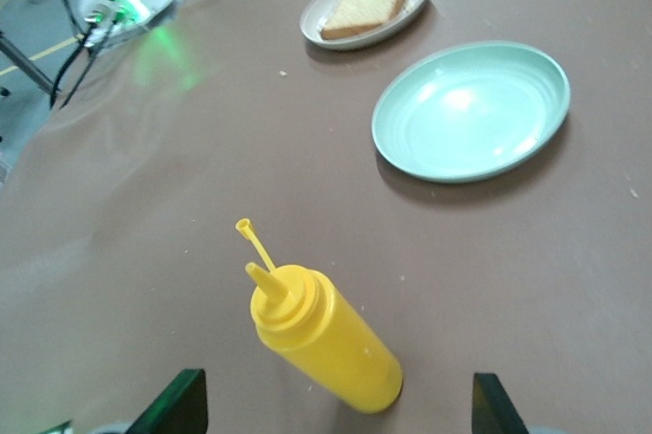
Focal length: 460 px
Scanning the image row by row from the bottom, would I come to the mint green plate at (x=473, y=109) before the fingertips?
No.
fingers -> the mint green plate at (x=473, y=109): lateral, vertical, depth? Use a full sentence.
To bring the fingertips to the mint green plate, the gripper must move 11.9 centimeters to the right, 13.5 centimeters up and 33.8 centimeters forward.
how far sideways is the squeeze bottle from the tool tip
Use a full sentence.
The off-center distance of the squeeze bottle from the gripper centerline is 1.5 centimeters to the left.
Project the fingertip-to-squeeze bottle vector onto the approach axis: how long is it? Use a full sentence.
The approach-axis offset between the TCP and the squeeze bottle is 7.1 centimeters.
